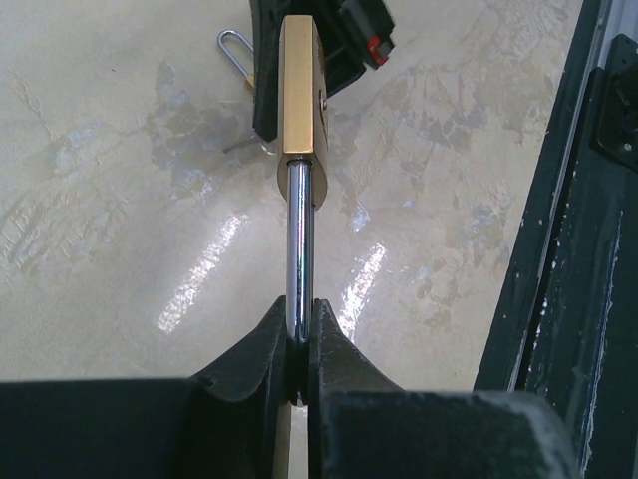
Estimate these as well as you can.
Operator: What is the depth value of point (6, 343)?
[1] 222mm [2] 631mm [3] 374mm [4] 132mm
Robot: 1
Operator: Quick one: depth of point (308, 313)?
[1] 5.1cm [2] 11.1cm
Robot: 2
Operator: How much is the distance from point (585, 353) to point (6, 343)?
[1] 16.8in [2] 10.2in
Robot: 1
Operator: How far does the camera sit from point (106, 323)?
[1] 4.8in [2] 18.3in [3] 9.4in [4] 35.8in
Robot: 3
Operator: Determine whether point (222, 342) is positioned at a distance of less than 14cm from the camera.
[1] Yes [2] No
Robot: 2
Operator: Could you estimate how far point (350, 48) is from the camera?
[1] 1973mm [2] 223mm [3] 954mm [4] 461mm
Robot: 2
